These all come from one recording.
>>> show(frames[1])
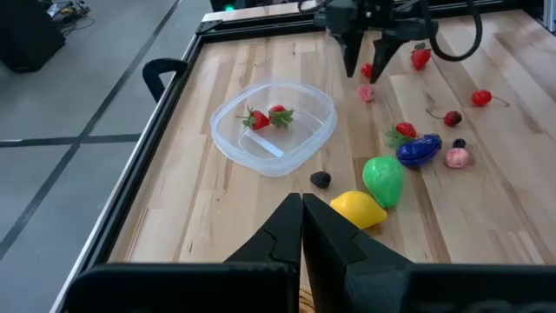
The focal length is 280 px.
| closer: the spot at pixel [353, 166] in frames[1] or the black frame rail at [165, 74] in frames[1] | The spot at pixel [353, 166] in frames[1]. |
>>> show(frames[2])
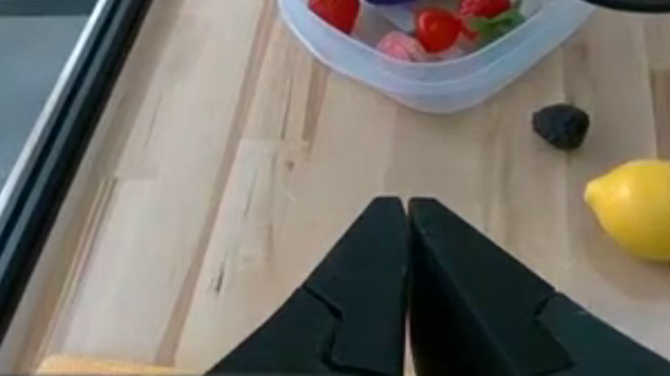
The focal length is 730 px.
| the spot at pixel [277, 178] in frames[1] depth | 0.412 m. |
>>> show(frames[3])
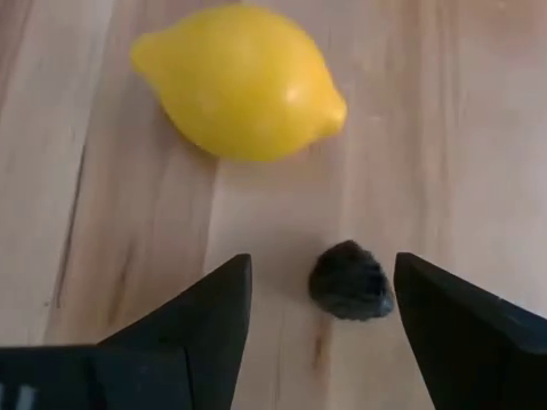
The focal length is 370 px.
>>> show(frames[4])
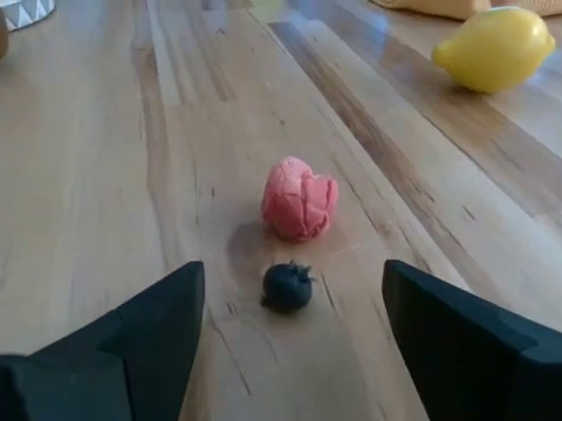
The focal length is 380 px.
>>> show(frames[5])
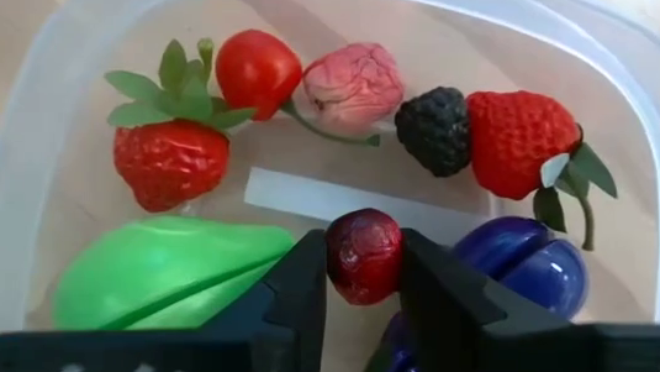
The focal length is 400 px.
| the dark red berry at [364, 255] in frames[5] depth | 0.097 m. |
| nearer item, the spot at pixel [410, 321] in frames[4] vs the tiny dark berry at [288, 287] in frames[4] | The spot at pixel [410, 321] in frames[4]. |
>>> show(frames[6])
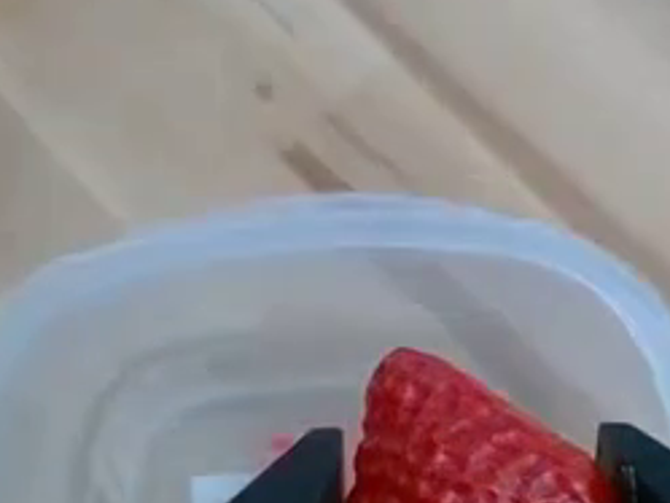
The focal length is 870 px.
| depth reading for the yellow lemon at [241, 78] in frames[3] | 0.095 m. |
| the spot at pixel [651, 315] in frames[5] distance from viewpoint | 0.146 m. |
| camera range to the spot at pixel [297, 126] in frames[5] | 0.135 m. |
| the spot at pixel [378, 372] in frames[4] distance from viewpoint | 0.108 m. |
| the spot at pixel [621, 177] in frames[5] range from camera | 0.146 m. |
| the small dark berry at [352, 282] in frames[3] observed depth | 0.106 m. |
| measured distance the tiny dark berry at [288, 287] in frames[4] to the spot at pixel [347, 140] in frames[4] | 0.098 m. |
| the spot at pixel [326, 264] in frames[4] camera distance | 0.134 m. |
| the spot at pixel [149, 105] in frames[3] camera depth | 0.129 m. |
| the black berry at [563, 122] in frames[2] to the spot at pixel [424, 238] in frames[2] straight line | 0.297 m. |
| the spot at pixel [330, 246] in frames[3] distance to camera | 0.125 m. |
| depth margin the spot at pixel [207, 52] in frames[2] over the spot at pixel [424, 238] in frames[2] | 0.381 m. |
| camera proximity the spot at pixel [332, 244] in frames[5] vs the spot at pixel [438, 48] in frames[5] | The spot at pixel [332, 244] in frames[5]. |
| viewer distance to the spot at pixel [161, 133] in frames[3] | 0.128 m. |
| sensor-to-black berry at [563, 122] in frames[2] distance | 0.365 m. |
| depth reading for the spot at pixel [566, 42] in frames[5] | 0.145 m. |
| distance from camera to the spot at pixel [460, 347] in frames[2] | 0.076 m. |
